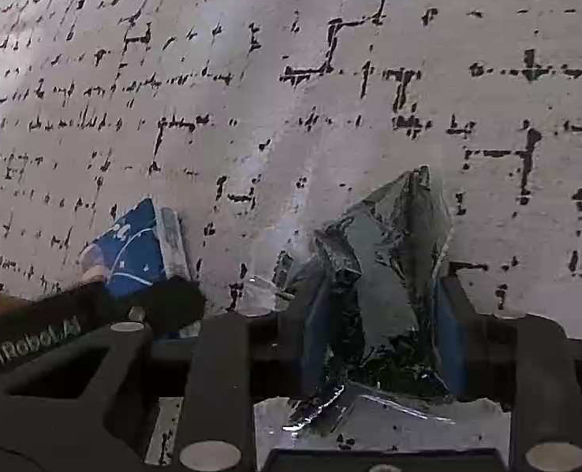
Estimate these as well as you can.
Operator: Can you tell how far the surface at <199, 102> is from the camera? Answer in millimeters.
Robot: Roughly 245 millimeters.
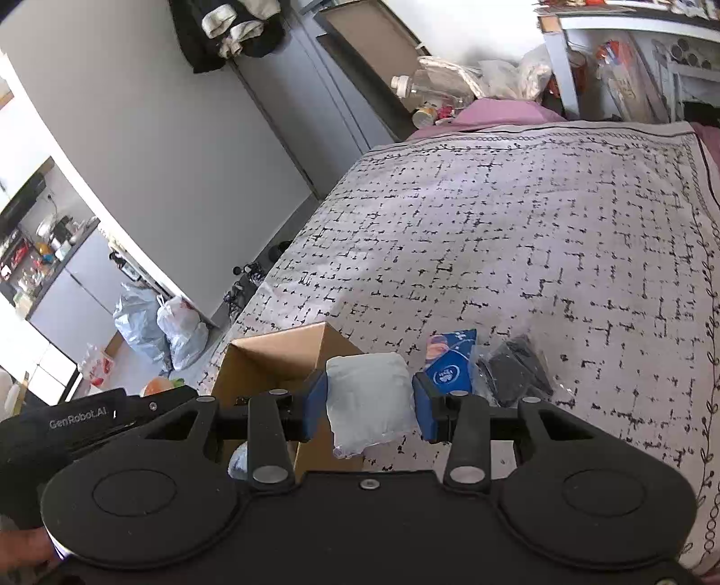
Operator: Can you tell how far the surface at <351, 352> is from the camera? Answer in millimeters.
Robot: Roughly 321 millimeters.
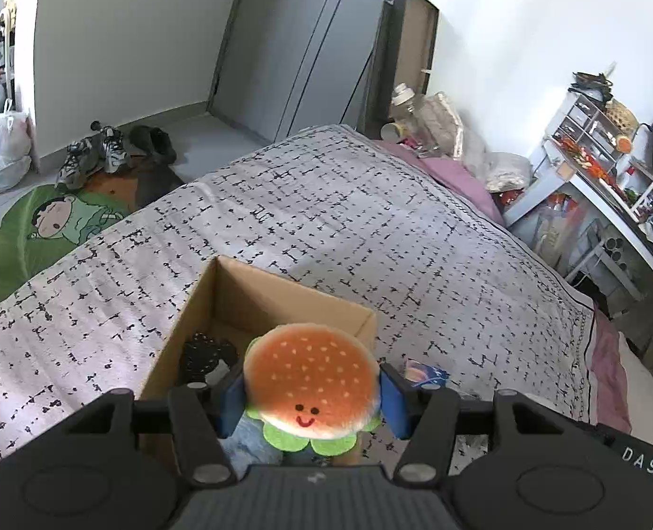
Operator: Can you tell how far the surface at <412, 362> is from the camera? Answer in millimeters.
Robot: Roughly 363 millimeters.
